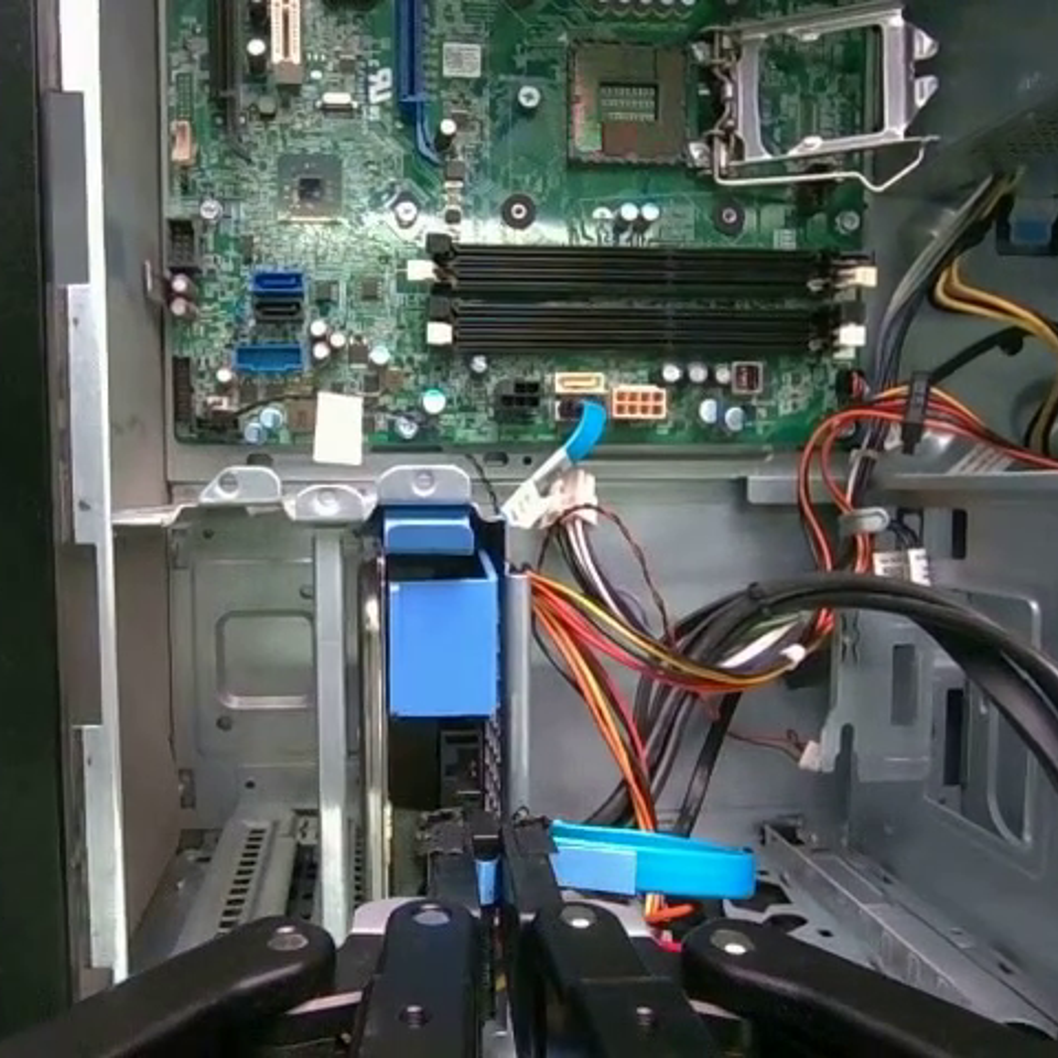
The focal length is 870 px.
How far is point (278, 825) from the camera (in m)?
0.306
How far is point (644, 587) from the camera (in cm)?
32.6
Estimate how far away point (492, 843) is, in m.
0.156
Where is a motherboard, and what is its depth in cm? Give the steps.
Position in the image: (448, 214)
Edges: (166, 224), (860, 224)
Size in the image = 860 - 166 = 694 px
Physical size: about 24.5 cm
Depth = focal length * physical size / size in the image = 870 * 24.5 / 694 = 30.7 cm
